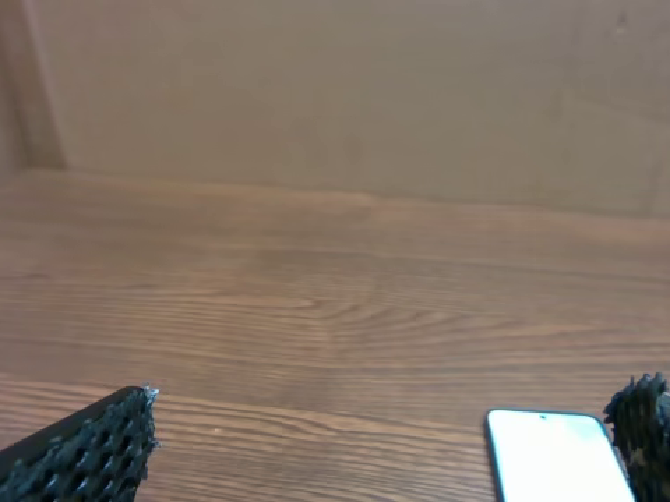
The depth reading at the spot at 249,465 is 27.0 centimeters.
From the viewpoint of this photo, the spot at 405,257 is 47.3 centimeters away.
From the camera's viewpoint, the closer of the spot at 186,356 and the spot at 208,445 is the spot at 208,445.
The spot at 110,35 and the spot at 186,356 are 45.3 centimeters apart.
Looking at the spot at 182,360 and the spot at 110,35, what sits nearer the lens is the spot at 182,360.
